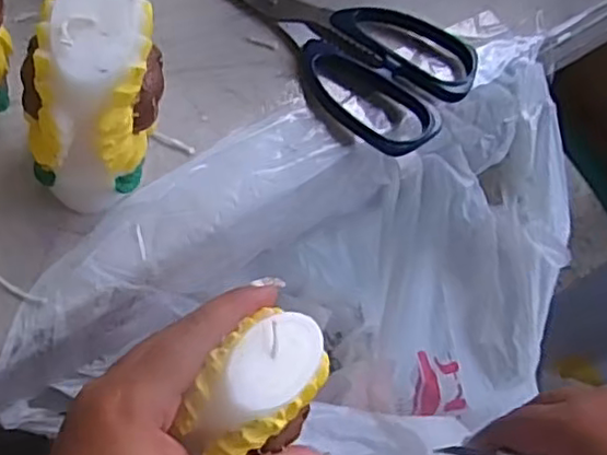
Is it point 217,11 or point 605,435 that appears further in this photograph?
point 217,11

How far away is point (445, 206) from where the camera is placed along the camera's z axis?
406 millimetres

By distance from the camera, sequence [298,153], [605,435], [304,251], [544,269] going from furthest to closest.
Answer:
[304,251] → [544,269] → [298,153] → [605,435]

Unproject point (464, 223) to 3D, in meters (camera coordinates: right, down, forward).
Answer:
(0.090, -0.003, 0.415)

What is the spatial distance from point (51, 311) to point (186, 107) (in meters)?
0.118

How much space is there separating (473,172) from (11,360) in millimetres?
261

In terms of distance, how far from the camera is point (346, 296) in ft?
1.955

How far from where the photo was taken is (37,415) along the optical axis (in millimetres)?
296

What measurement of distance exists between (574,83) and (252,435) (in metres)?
0.606

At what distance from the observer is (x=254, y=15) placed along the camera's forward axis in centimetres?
35.6

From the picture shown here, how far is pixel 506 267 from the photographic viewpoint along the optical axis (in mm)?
423

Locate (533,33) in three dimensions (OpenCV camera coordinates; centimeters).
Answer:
(12.0, -10.4, 39.0)

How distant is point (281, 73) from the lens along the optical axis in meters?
0.344

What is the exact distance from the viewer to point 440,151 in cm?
38.3

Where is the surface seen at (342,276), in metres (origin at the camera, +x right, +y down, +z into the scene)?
(0.030, 0.039, 0.574)

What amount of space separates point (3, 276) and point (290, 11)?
198 mm

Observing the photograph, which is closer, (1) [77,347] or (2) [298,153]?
(1) [77,347]

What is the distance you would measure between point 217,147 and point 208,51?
2.25 inches

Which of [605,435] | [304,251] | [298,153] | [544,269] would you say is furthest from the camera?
[304,251]

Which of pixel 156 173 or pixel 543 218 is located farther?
pixel 543 218

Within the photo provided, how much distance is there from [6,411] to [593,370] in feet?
2.028

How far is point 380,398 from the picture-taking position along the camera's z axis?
524mm

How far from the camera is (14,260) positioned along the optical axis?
10.92 inches
